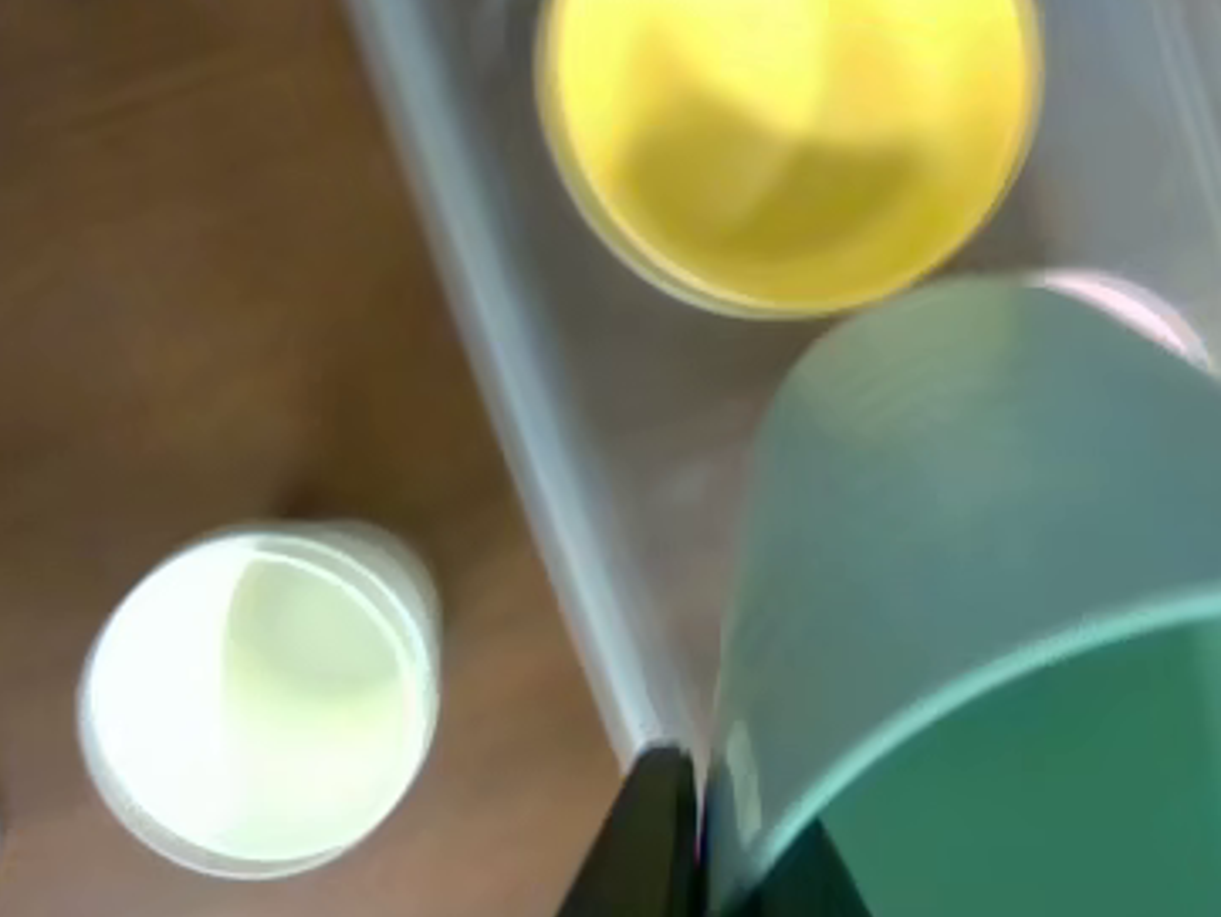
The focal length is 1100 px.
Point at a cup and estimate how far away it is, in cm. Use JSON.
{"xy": [265, 658], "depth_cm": 31.3}
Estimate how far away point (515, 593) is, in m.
0.34
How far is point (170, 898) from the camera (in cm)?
33.8
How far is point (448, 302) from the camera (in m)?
0.34
